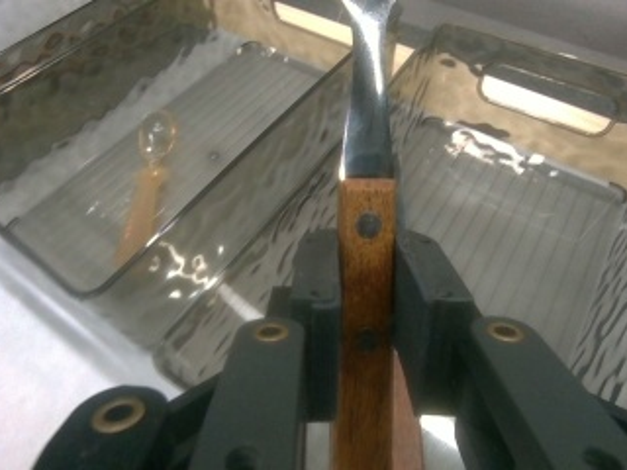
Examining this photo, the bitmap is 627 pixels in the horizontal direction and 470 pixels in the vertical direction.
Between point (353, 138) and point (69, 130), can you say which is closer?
point (353, 138)

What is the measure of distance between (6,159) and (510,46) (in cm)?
31.9

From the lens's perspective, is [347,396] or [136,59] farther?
[136,59]

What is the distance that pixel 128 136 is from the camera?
32.9 centimetres

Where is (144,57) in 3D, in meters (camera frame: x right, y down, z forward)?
(-0.130, -0.136, 0.330)

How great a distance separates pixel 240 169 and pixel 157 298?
74 mm

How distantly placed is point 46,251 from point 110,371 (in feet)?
0.321

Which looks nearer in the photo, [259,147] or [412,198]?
[259,147]

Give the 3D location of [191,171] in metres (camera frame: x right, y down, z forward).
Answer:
(-0.087, -0.045, 0.306)

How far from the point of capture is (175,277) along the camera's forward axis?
0.210 meters

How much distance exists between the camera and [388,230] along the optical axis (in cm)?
8.3

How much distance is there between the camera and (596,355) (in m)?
0.189

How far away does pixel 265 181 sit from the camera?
0.786 ft

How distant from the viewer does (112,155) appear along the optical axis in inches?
12.58

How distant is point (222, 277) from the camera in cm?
24.4

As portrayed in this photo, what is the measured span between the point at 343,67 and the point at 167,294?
163 mm

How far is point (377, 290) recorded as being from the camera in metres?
0.085

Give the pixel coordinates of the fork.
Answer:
(367, 243)
